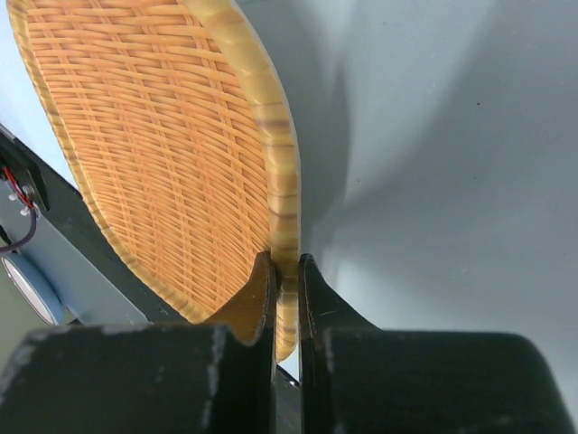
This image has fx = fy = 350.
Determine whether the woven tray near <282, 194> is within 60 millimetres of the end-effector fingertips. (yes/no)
yes
